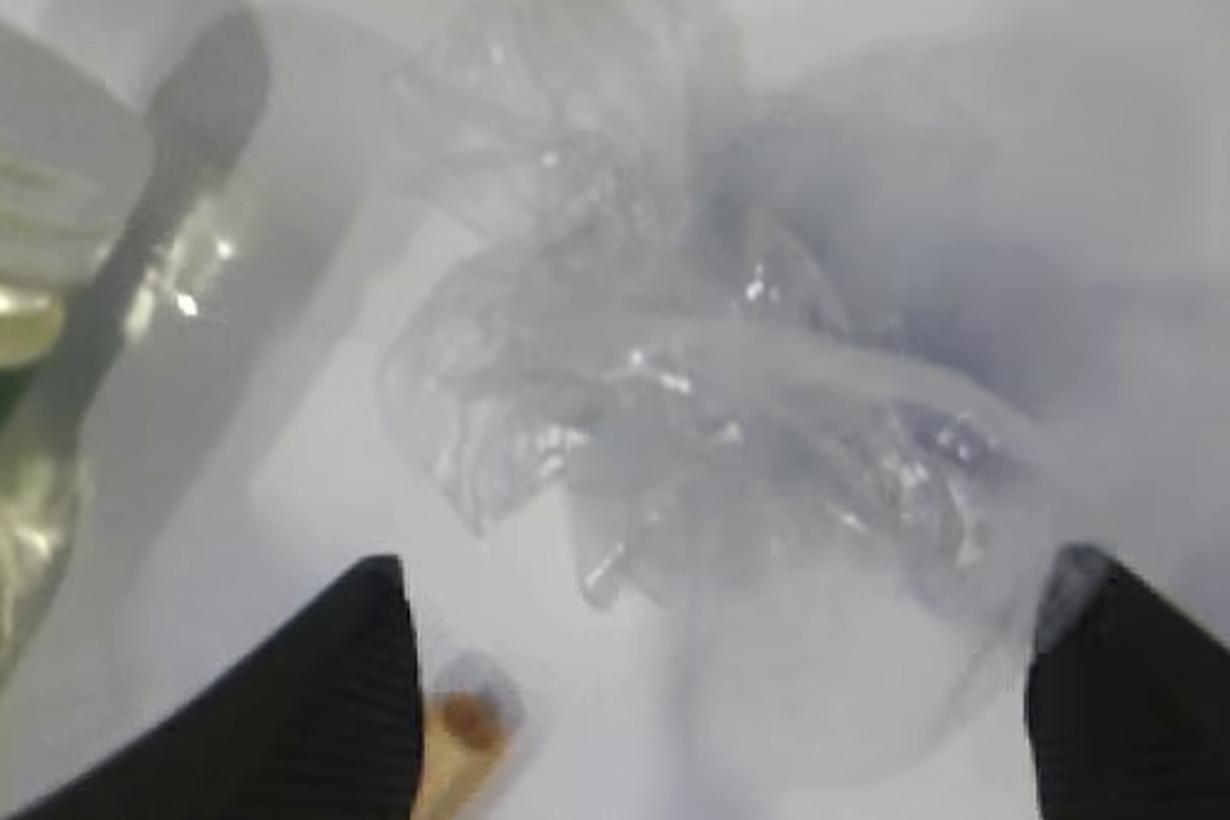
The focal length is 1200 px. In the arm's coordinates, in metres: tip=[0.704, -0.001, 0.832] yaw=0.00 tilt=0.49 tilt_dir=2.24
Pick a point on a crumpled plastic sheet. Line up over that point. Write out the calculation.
Crumpled plastic sheet: pixel (676, 428)
Going straight down, the gripper lands at: (795, 517)
Offset right in the image ≈ -0.016 m
Offset up in the image ≈ 0.011 m
Image right, in the arm's axes = (cos(yaw), sin(yaw)) = (cos(0.00), sin(0.00)) = (1.000, 0.000)
Image up, in the arm's axes = (-sin(yaw), cos(yaw)) = (0.000, 1.000)
Move = offset right × image right + offset up × image up = -0.016 × (1.000, 0.000) + 0.011 × (0.000, 1.000) = (-0.016, 0.011) m
Target = tip + move = (0.704, -0.001) + (-0.016, 0.011) = (0.688, 0.010) m
Distance to move = √((-0.016)² + 0.011²) = 0.019 m
Already lined up (within 0.02 m)? 0.019 < 0.02, so yes
